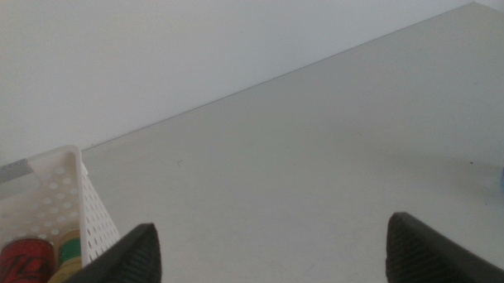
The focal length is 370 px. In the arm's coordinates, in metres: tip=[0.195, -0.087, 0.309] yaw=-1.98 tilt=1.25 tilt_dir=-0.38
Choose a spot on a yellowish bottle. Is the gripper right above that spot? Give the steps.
Yellowish bottle: at (68, 250)
Spot straight below the gripper: below the picture
Gap right in the picture ≈ -0.246 m
Gap up in the picture ≈ 0.179 m
Picture right, in the arm's axes = (cos(yaw), sin(yaw)) = (cos(-1.98), sin(-1.98)) = (-0.398, -0.917)
Picture up, in the arm's axes = (-sin(yaw), cos(yaw)) = (0.917, -0.398)
Move = gap right · picture right + gap up · picture up = -0.246 · (-0.398, -0.917) + 0.179 · (0.917, -0.398) = (0.262, 0.154) m
Target = tip + move = (0.195, -0.087) + (0.262, 0.154) = (0.457, 0.067) m
Length of the move = √(0.262² + 0.154²) = 0.304 m
Lined up (within 0.02 m)? 0.304 ≥ 0.02, so no
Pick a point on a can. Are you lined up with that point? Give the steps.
Can: at (23, 263)
Spot straight below the gripper: below the picture
Gap right in the picture ≈ -0.283 m
Gap up in the picture ≈ 0.160 m
Picture right, in the arm's axes = (cos(yaw), sin(yaw)) = (cos(-1.98), sin(-1.98)) = (-0.398, -0.917)
Picture up, in the arm's axes = (-sin(yaw), cos(yaw)) = (0.917, -0.398)
Move = gap right · picture right + gap up · picture up = -0.283 · (-0.398, -0.917) + 0.160 · (0.917, -0.398) = (0.259, 0.196) m
Target = tip + move = (0.195, -0.087) + (0.259, 0.196) = (0.454, 0.109) m
Length of the move = √(0.259² + 0.196²) = 0.325 m
Lined up (within 0.02 m)? 0.325 ≥ 0.02, so no
